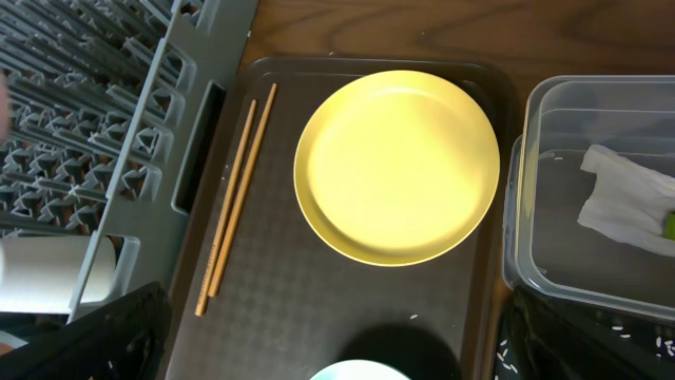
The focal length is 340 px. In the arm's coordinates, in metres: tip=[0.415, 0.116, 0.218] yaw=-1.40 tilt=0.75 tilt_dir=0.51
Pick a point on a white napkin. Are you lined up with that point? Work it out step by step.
White napkin: pixel (629, 205)
Where the gripper would land, going straight down: (409, 295)
Error right in the image ≈ 0.165 m
Error up in the image ≈ 0.066 m
Image right, in the arm's axes = (cos(yaw), sin(yaw)) = (cos(-1.40), sin(-1.40)) = (0.170, -0.985)
Image up, in the arm's axes = (-sin(yaw), cos(yaw)) = (0.985, 0.170)
Move = error right · image right + error up · image up = 0.165 · (0.170, -0.985) + 0.066 · (0.985, 0.170) = (0.093, -0.151) m
New position = tip + move = (0.415, 0.116) + (0.093, -0.151) = (0.508, -0.035) m
Length of the move = √(0.093² + (-0.151)²) = 0.177 m
Lined up (within 0.02 m)? 0.177 ≥ 0.02, so no
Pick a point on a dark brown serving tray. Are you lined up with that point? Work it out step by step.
Dark brown serving tray: pixel (301, 302)
Where the gripper would land, going straight down: (409, 295)
Error right in the image ≈ -0.102 m
Error up in the image ≈ -0.008 m
Image right, in the arm's axes = (cos(yaw), sin(yaw)) = (cos(-1.40), sin(-1.40)) = (0.170, -0.985)
Image up, in the arm's axes = (-sin(yaw), cos(yaw)) = (0.985, 0.170)
Move = error right · image right + error up · image up = -0.102 · (0.170, -0.985) + (-0.008) · (0.985, 0.170) = (-0.025, 0.099) m
New position = tip + move = (0.415, 0.116) + (-0.025, 0.099) = (0.390, 0.215) m
Length of the move = √((-0.025)² + 0.099²) = 0.102 m
Lined up (within 0.02 m)? 0.102 ≥ 0.02, so no
